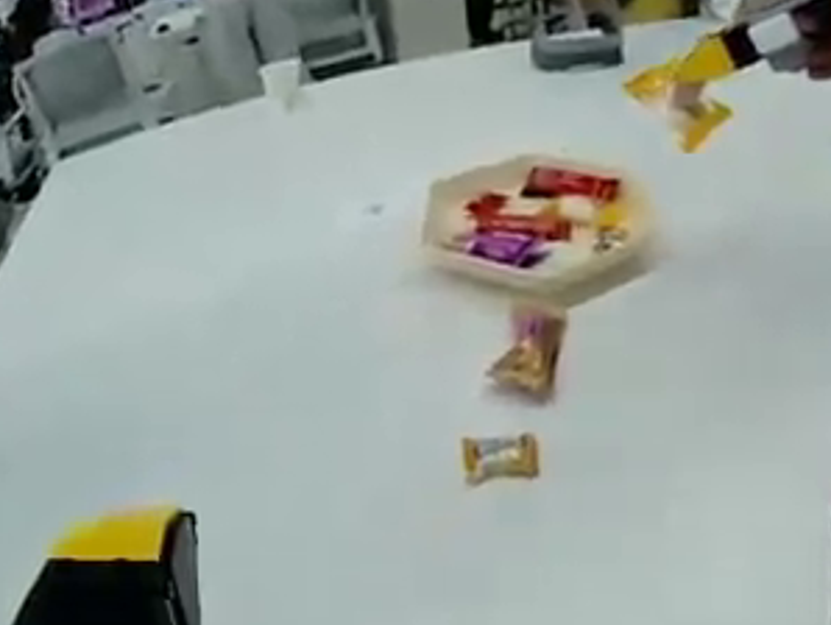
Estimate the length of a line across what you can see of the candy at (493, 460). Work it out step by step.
Real span ≈ 4.0 cm
Endpoints: (463, 463), (535, 457)
Span in pixels = √((535 - 463)² + (463 - 457)²) = 72 px
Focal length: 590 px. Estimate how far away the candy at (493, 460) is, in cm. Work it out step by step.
Distance from the camera = focal length · real span / span in pixels = 590 · 4.0 / 72 = 32.8 cm
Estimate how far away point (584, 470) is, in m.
0.31
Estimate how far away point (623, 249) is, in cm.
45.8
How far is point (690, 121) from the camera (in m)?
0.41
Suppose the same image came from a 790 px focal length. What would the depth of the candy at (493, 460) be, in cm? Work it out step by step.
Distance from the camera = focal length · real span / span in pixels = 790 · 4.0 / 72 = 43.9 cm
